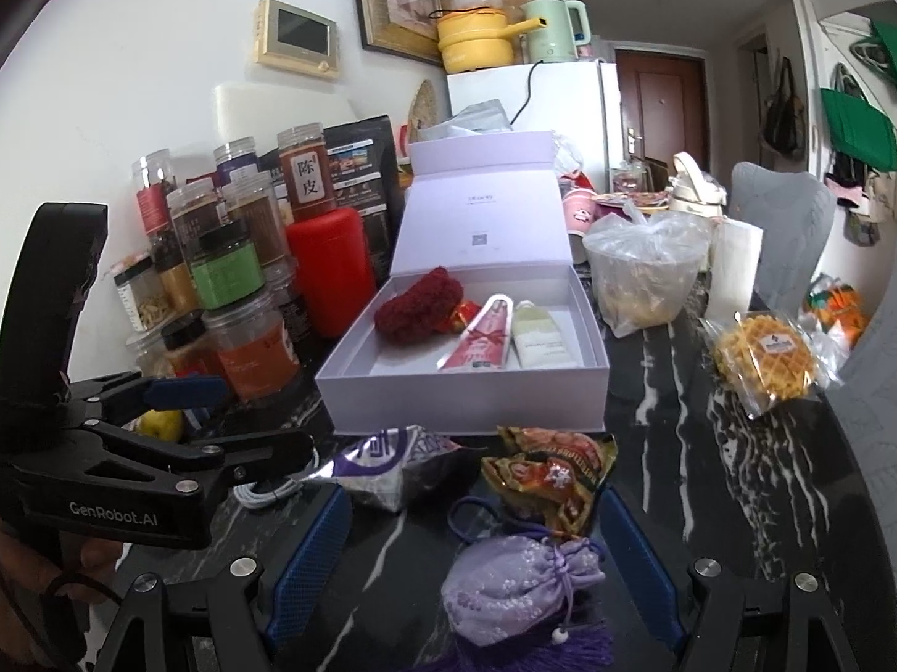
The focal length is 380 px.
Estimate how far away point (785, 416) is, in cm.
25.6
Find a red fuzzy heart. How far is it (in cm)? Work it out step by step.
Pixel: (419, 308)
Endpoints: (383, 336), (459, 283)
Size in the image = sqrt((459 - 383)^2 + (336 - 283)^2) = 93 px
Real size ≈ 10.0 cm
Depth = focal length * real size / size in the image = 380 * 10.0 / 93 = 40.9 cm
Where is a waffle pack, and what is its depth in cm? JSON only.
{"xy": [765, 351], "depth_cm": 25.2}
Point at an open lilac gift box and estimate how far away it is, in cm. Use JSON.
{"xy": [466, 401], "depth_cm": 27.5}
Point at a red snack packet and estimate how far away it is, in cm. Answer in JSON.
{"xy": [552, 471], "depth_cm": 19.7}
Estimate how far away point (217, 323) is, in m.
0.30
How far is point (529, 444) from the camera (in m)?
0.24
